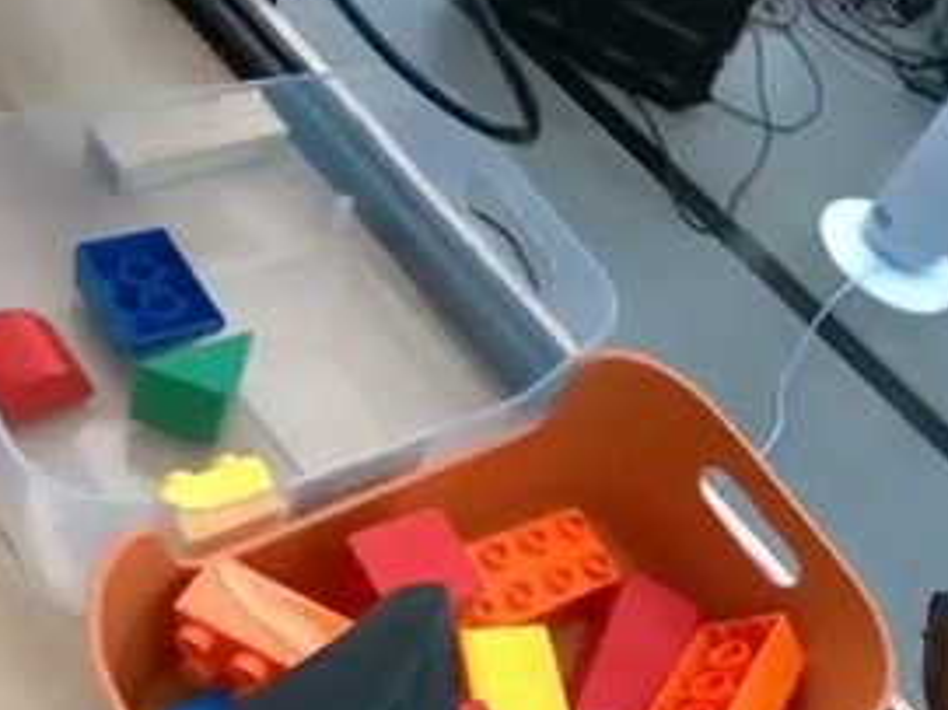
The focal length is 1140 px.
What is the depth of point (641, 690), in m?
0.351
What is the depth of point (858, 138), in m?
2.481
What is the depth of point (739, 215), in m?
2.142
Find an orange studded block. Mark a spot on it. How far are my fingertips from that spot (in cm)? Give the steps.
Where the fingertips would meet: at (707, 632), depth: about 10.9 cm
Orange studded block: at (540, 561), depth: about 37.8 cm
Ahead = object depth - fingertip depth = 37.8 - 10.9 = 26.9 cm
Right of the fingertips: about -2.9 cm
Down from the fingertips: about 2.2 cm
Distance = sqrt(ahead^2 + right^2 + down^2) = sqrt(26.9^2 + (-2.9)^2 + 2.2^2) = 27.1 cm
